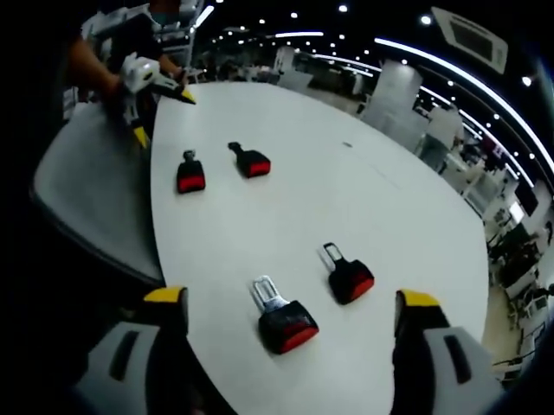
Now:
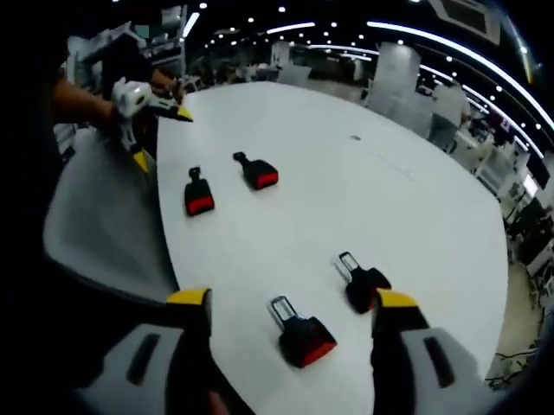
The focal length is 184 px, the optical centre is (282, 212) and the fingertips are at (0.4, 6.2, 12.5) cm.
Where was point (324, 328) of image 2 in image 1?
[306, 313]
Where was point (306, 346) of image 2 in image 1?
[287, 331]
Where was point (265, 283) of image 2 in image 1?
[247, 264]
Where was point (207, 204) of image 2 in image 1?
[198, 184]
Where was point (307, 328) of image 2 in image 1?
[289, 311]
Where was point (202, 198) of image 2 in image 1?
[194, 177]
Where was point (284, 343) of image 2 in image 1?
[263, 326]
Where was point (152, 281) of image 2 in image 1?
[133, 247]
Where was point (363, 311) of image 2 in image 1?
[345, 302]
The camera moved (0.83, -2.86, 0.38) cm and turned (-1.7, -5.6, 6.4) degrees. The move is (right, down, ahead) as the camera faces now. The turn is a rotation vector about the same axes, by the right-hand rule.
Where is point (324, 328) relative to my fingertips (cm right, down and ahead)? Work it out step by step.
Same point in image 1: (306, 313)
Lens distortion: too large to triangulate
Estimated depth ≈ 15.9 cm
Right of the camera ≈ 4.3 cm
Down from the camera ≈ 12.1 cm
Offset = (right, down, depth) − fingertips = (4.3, 12.1, 15.9) − (0.4, 6.2, 12.5) = (3.9, 5.9, 3.4) cm
Between the fingers? no
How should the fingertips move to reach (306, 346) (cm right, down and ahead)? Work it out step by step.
Same point in image 1: (287, 331)
Lens distortion: too large to triangulate
Estimated depth ≈ 14.2 cm
Right of the camera ≈ 2.3 cm
Down from the camera ≈ 13.1 cm
Offset = (right, down, depth) − fingertips = (2.3, 13.1, 14.2) − (0.4, 6.2, 12.5) = (1.9, 6.9, 1.7) cm
Between the fingers? no
